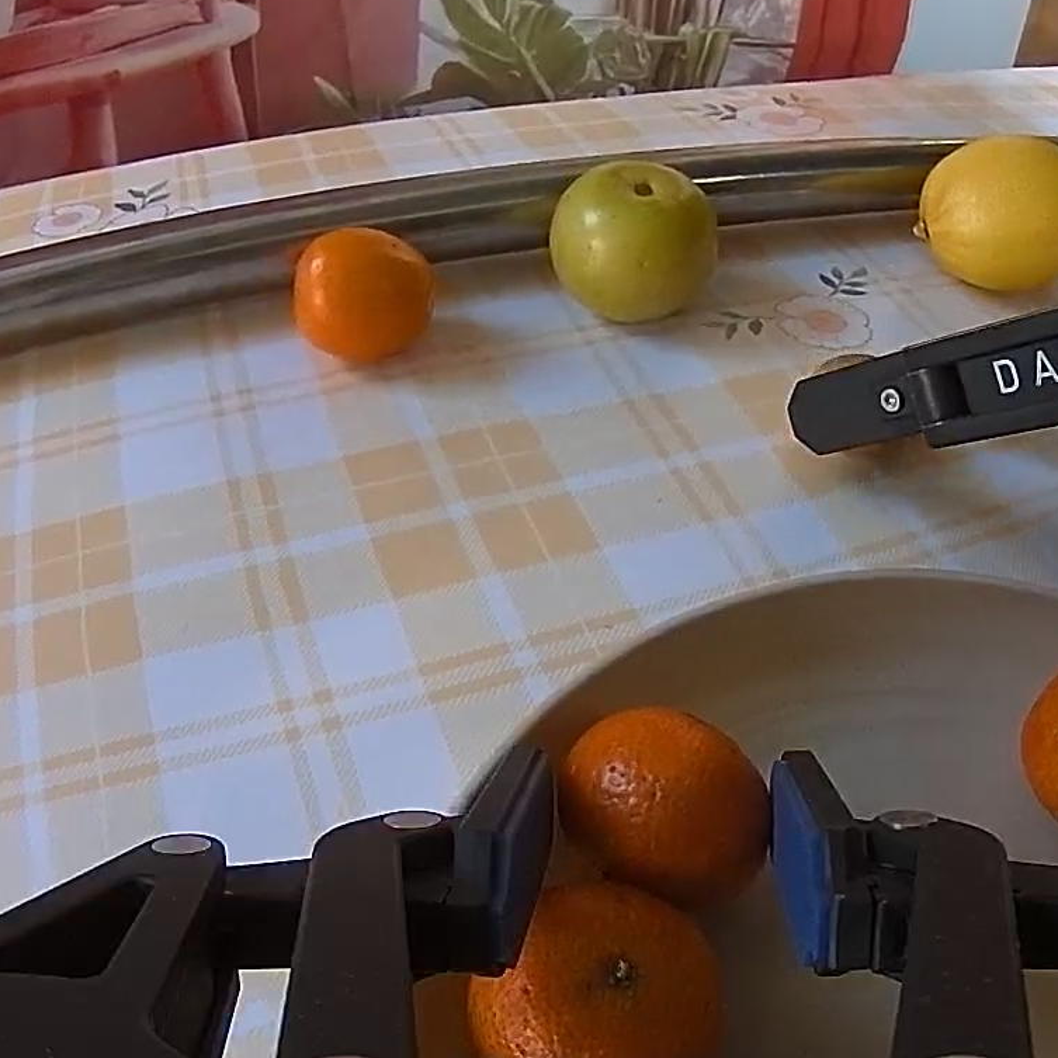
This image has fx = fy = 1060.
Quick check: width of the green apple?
4.7 centimeters.
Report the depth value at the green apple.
28.1 centimeters.
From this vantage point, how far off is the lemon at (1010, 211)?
31.3 centimeters.
